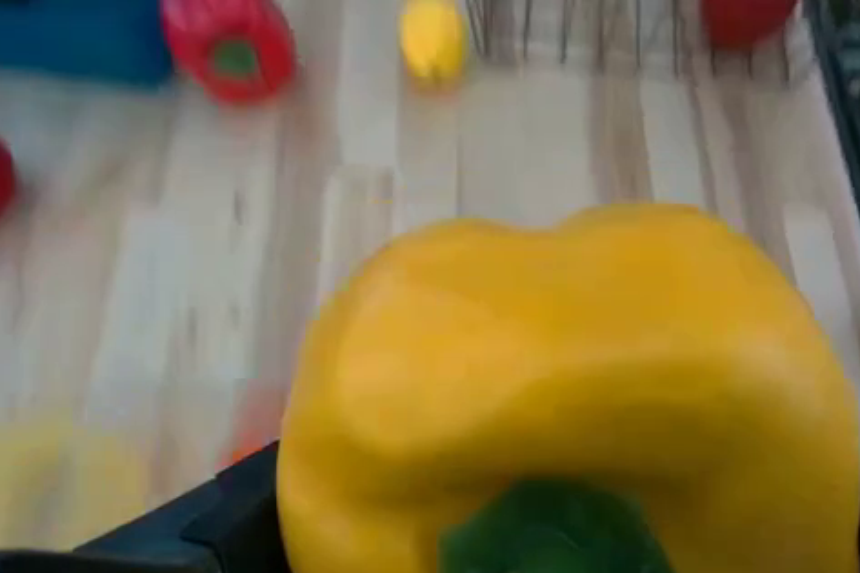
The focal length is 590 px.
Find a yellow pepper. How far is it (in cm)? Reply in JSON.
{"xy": [571, 437], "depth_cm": 6.5}
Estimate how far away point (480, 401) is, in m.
0.064
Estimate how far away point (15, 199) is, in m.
0.384
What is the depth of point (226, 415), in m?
0.342
